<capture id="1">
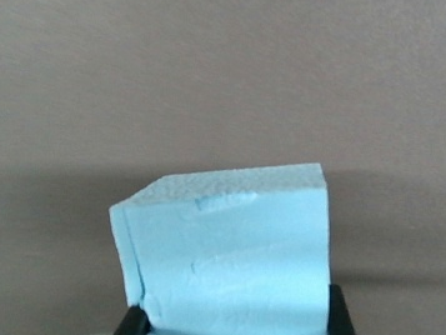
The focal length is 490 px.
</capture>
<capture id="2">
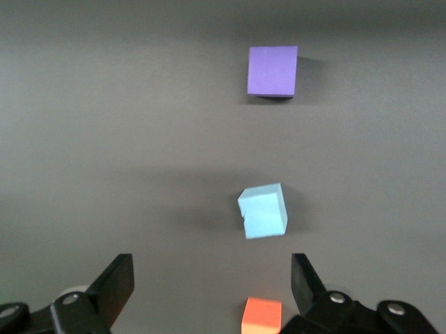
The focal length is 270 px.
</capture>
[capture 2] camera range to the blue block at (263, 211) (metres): 0.376
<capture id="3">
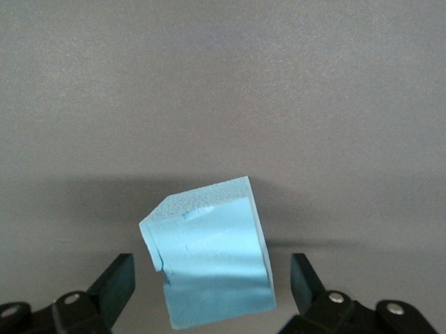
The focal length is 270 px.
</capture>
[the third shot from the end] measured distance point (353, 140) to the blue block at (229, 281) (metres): 0.103
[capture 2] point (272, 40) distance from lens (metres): 0.397
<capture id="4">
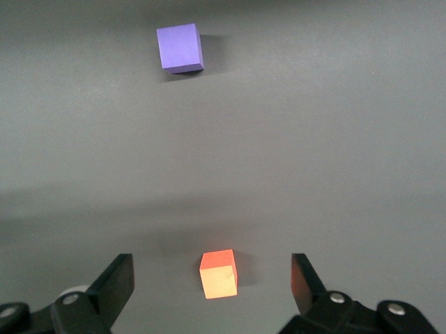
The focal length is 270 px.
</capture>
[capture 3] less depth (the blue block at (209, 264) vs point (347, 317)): point (347, 317)
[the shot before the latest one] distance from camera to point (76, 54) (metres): 0.182
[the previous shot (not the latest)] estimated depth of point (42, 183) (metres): 0.196
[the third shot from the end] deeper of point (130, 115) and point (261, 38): point (130, 115)
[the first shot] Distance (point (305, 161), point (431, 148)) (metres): 0.054
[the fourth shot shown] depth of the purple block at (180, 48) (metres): 0.421
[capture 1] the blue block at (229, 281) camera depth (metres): 0.127
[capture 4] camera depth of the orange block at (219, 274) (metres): 0.494
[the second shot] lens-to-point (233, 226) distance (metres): 0.467
